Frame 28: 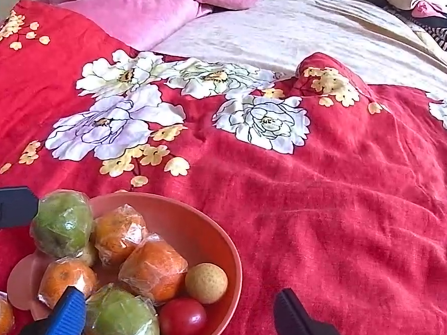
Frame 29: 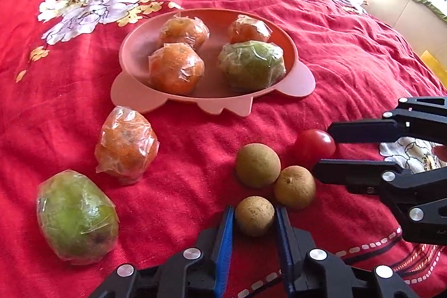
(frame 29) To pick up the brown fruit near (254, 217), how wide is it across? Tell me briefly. Around 0.020 meters, I'd say.
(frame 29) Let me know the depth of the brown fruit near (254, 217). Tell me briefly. 0.109 meters.
